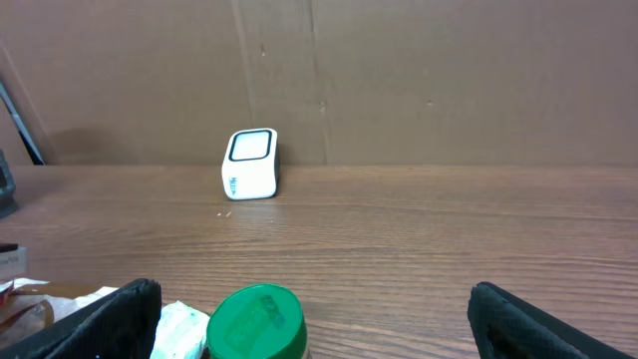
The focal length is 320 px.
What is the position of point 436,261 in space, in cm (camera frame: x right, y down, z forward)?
(13.6, 9.5, 36.7)

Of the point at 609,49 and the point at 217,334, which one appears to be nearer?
the point at 217,334

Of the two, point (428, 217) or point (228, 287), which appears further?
point (428, 217)

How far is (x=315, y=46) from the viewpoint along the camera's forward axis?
566 millimetres

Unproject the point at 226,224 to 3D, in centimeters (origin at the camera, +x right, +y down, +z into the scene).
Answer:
(-13.5, 7.0, 48.8)

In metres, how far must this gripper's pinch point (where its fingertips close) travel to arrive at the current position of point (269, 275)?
0.297

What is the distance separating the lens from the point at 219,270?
39.6cm

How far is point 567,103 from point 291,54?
0.459 meters

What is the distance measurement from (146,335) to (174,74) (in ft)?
2.228

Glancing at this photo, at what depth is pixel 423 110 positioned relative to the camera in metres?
0.565

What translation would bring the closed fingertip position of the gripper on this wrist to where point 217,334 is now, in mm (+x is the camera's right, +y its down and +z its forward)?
(-64, 67, 114)

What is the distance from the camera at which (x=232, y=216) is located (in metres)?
0.508

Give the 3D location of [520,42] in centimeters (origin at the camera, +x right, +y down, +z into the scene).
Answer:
(30.9, -20.6, 48.4)

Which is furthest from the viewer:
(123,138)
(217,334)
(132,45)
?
(123,138)

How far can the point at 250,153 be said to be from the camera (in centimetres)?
55.8

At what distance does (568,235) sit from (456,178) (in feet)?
0.623

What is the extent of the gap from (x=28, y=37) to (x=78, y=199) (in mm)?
418

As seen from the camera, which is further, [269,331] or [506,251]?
[506,251]

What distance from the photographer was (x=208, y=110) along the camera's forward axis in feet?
2.233

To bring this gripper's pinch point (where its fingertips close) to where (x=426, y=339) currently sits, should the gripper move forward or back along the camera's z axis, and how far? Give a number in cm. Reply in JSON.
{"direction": "forward", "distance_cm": 18.6}

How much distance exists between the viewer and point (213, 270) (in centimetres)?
39.7

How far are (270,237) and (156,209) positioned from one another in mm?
244

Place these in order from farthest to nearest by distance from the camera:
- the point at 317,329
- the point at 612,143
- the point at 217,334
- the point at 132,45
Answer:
the point at 132,45 → the point at 612,143 → the point at 317,329 → the point at 217,334

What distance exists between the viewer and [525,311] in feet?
0.236

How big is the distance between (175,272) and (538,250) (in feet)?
1.411

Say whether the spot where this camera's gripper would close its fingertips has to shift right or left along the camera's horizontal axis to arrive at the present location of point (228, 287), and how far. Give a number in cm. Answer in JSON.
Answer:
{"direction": "left", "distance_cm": 9.9}

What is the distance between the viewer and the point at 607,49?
1.513 feet
